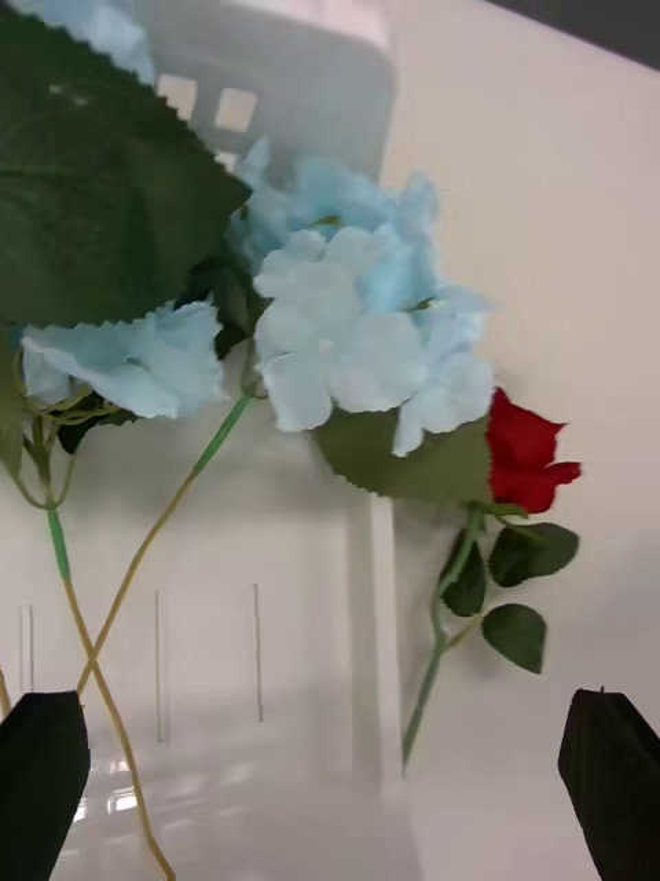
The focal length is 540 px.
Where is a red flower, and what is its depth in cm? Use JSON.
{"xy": [523, 463], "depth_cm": 29.0}
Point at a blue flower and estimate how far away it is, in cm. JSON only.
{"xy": [171, 362], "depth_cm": 19.4}
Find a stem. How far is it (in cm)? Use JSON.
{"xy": [237, 410], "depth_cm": 28.9}
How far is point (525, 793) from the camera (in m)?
0.350
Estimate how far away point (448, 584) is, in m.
0.323
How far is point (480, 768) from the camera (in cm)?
33.9
